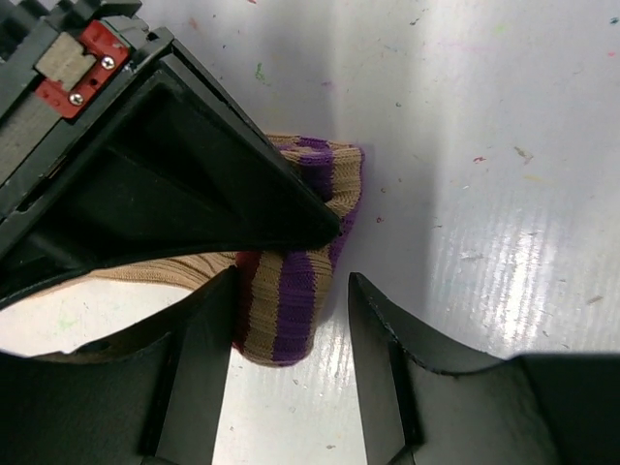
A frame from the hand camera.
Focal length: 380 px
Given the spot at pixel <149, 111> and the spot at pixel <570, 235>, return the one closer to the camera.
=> The spot at pixel <149, 111>
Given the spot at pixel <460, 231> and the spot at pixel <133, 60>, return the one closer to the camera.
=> The spot at pixel <133, 60>
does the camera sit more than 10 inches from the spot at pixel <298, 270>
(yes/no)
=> No
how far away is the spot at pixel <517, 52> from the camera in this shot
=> Roughly 5.1 inches
